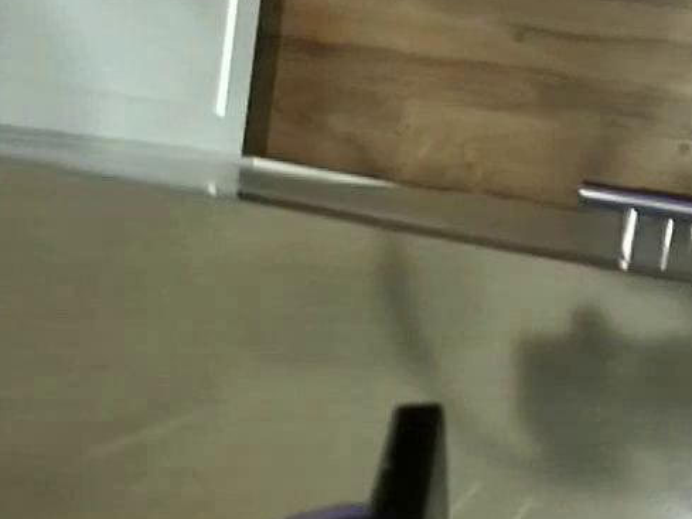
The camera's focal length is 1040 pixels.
What is the distance between the camera and the surface at (263, 480) (meters)? -> 0.402 m
Where along the depth axis is the surface at (479, 60), counting from the camera (meters)? -> 1.233 m
What is the distance between the surface at (402, 331) and the surface at (479, 60), measured point to point (meters)? -> 0.903 m
Depth estimate for the surface at (593, 413), please. Use meters. -> 0.353 m
Quick one: depth of the surface at (435, 292) (meters)? -> 0.374 m
The surface at (402, 331): less than 0.17 m from camera? -> no
